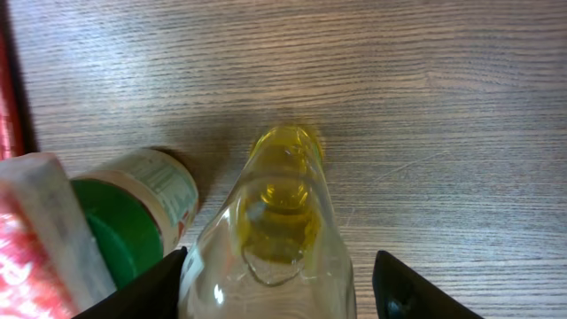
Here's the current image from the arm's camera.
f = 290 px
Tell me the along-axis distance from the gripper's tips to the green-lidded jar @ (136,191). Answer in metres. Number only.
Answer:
0.049
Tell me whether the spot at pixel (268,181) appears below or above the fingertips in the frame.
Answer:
above
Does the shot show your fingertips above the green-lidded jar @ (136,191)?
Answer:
no
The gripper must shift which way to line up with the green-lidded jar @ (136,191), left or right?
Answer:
left
